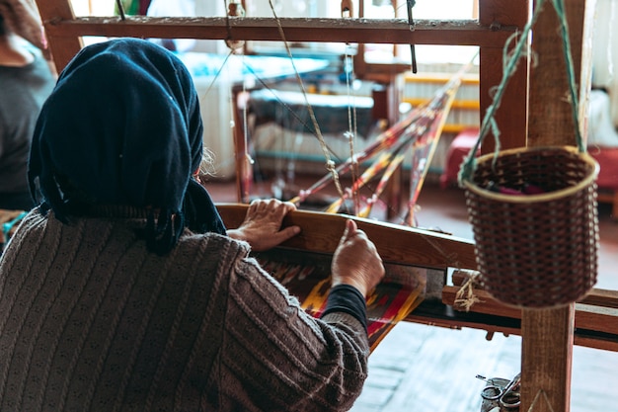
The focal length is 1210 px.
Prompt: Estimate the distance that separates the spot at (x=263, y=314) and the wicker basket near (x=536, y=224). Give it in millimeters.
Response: 534 mm

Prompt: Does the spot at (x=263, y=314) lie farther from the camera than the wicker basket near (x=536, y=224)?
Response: yes

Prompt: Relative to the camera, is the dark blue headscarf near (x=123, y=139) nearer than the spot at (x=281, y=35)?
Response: yes

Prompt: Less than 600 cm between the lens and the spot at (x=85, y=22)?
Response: yes

